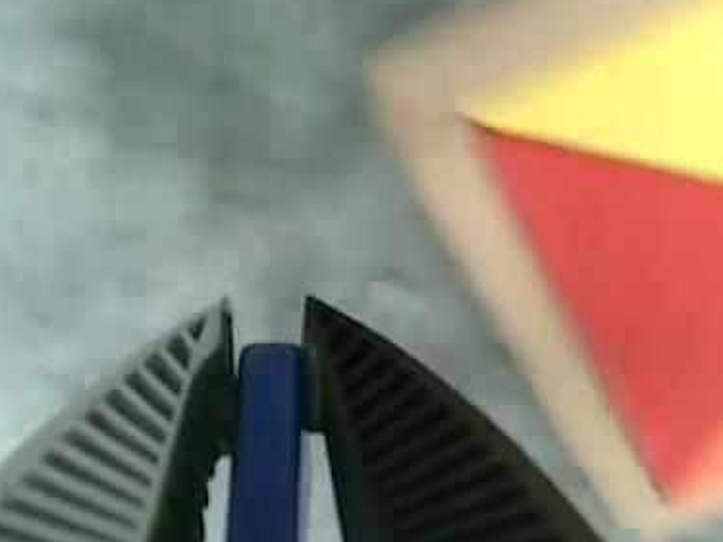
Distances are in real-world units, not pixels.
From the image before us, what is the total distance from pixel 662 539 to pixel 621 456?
3.2 cm

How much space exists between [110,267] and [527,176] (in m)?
0.07

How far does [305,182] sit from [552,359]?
2.20 inches

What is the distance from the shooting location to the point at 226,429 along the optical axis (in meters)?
0.12

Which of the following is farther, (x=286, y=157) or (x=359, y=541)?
(x=286, y=157)

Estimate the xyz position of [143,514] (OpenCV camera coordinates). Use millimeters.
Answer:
(-22, 25, 89)

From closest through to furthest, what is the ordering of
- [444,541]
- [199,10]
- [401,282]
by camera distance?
[444,541] → [199,10] → [401,282]

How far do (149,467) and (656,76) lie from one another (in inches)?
3.33

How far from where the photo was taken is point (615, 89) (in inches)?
4.82

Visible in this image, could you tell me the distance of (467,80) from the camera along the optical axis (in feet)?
0.40

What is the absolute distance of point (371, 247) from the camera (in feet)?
0.47

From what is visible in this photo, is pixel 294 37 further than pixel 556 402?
No

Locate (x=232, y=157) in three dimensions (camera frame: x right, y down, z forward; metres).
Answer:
(-0.019, -0.017, 0.130)

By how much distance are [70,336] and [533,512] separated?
0.09m

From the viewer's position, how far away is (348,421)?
4.18 inches

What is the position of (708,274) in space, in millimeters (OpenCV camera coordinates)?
(57, 1, 145)

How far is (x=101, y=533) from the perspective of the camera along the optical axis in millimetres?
86

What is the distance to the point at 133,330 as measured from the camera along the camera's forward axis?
149 mm

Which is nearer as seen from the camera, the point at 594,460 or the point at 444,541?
the point at 444,541

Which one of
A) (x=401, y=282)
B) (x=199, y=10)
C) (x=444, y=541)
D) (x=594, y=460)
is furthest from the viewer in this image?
(x=594, y=460)

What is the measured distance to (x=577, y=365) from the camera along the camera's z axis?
157 mm

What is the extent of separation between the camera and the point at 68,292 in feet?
0.47
